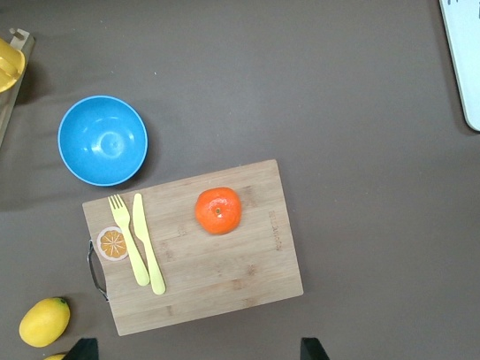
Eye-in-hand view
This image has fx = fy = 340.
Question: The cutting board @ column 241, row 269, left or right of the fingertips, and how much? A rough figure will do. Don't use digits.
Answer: Right four centimetres

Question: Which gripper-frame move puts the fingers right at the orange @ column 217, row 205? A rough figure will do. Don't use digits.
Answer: Right zero centimetres, up five centimetres and forward thirty-six centimetres

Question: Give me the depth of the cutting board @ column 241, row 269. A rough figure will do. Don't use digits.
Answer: Fifty-eight centimetres

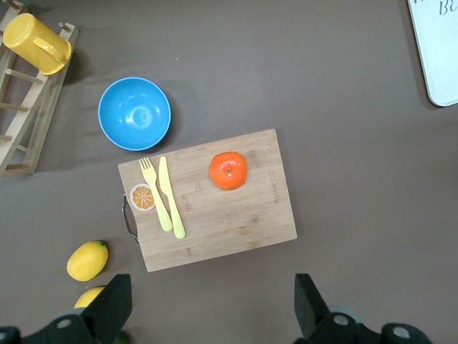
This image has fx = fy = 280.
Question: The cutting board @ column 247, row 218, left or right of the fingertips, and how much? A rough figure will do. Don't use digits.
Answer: Right four centimetres

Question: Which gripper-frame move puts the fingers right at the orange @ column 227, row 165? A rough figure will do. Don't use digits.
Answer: Right zero centimetres, up five centimetres and forward thirty-six centimetres

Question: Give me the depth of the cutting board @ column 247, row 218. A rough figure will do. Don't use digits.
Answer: Fifty-eight centimetres

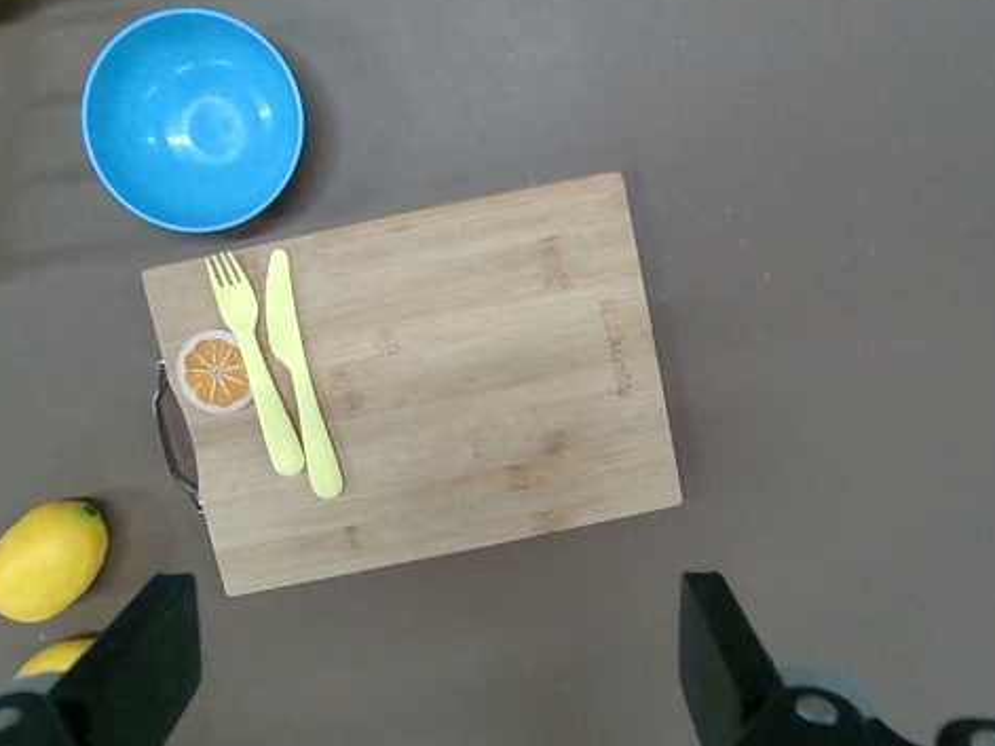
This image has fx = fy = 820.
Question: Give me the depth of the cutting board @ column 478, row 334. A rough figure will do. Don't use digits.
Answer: Fifty-six centimetres

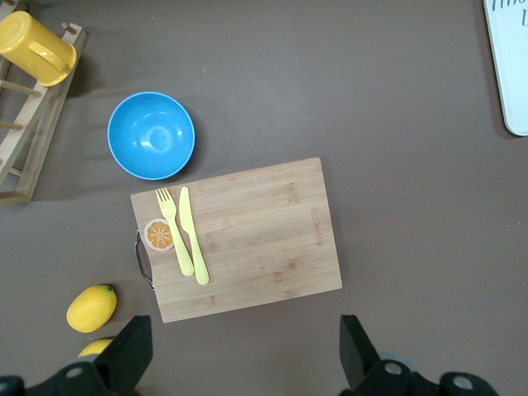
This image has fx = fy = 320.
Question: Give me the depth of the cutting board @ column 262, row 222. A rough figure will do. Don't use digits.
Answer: Fifty-five centimetres

